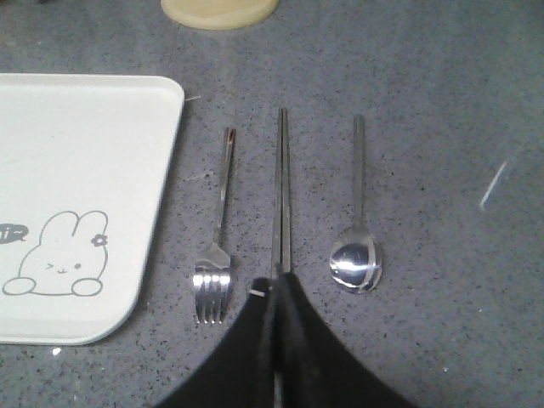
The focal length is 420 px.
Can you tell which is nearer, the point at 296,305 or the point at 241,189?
the point at 296,305

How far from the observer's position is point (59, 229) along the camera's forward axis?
317 mm

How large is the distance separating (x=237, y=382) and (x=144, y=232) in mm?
263

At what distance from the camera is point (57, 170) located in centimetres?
35.4

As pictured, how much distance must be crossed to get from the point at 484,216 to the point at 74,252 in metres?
0.309

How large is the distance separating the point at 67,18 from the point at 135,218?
33.0 cm

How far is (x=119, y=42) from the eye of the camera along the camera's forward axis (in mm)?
478

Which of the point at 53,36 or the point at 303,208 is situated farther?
the point at 53,36

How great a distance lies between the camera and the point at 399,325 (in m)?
0.272

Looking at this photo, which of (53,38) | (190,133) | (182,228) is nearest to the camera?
(182,228)

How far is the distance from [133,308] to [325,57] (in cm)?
32.5

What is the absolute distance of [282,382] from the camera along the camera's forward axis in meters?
0.089

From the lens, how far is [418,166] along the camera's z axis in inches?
14.08

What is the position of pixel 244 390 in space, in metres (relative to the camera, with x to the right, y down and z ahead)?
(-0.004, 0.030, 0.065)

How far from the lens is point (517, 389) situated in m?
0.248

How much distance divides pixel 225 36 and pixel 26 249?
31.2 cm

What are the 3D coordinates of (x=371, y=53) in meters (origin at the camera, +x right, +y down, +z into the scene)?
(0.112, -0.155, 0.463)

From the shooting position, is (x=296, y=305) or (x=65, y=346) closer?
(x=296, y=305)

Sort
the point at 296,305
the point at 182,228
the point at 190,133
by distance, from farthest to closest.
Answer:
the point at 190,133 → the point at 182,228 → the point at 296,305

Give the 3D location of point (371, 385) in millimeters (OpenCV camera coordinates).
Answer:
(16, 30, 66)

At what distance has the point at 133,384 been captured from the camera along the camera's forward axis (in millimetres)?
251

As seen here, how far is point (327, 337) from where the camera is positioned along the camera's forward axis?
82 millimetres

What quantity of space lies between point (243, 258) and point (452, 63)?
0.319 m
